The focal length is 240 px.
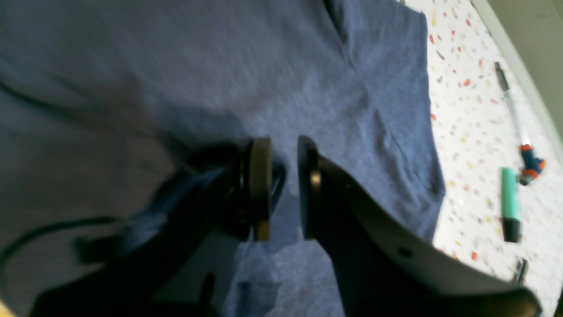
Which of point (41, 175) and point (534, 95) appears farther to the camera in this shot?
point (534, 95)

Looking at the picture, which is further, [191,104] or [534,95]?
[534,95]

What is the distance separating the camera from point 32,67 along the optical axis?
134 millimetres

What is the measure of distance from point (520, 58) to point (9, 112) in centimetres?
69.2

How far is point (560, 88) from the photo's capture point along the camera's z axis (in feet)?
1.474

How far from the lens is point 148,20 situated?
0.165m

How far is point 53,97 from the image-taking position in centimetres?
13.8

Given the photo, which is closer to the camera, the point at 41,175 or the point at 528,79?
the point at 41,175

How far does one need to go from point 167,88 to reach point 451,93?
0.355 metres

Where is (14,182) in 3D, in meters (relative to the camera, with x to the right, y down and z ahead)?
(-0.144, 0.013, 0.127)

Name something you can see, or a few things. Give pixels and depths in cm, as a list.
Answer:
- cloth [361, 109]: 23.7 cm
- screwdriver [530, 162]: 37.9 cm
- green marker [510, 205]: 33.4 cm

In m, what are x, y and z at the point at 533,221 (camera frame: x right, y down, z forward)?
(0.399, 0.099, 0.376)

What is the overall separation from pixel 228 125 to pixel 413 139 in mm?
208

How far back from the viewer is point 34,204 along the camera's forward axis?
0.130 meters

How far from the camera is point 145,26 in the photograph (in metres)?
0.163

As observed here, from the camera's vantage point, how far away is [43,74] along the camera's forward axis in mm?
136

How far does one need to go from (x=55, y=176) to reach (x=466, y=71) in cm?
48.2

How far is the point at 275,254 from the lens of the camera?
0.187 metres
